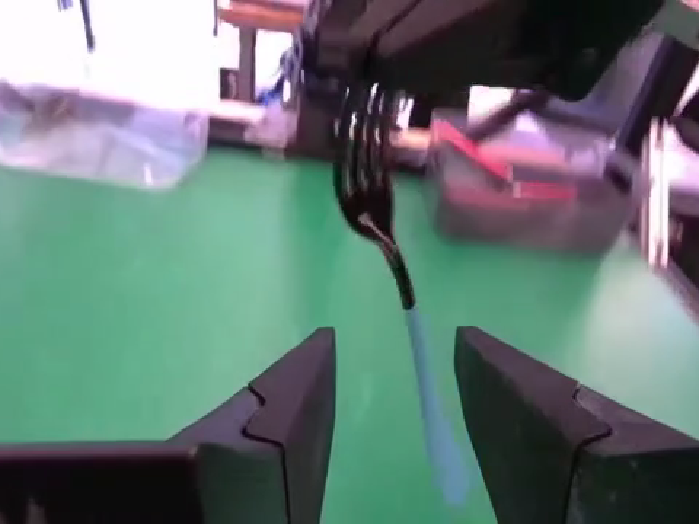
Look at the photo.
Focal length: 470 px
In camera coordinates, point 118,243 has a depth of 37.5 cm.
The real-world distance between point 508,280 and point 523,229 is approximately 6.5 cm.
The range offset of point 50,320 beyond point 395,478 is 6.2 cm.
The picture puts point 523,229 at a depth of 44.3 cm.
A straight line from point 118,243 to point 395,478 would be 27.9 cm long.
